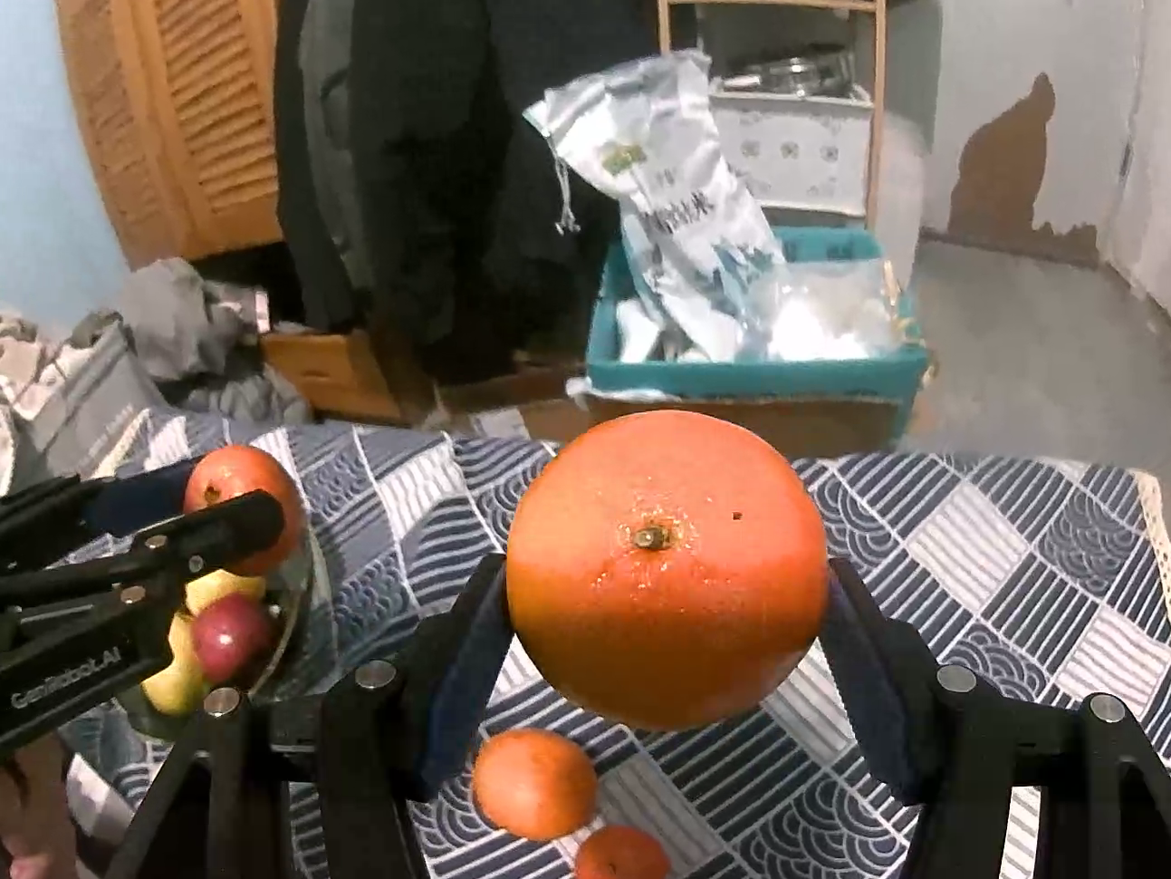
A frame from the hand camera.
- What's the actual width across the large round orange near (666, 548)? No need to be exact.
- It's about 0.06 m across.
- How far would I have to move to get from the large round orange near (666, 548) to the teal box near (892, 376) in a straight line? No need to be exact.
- About 0.50 m, straight-line.
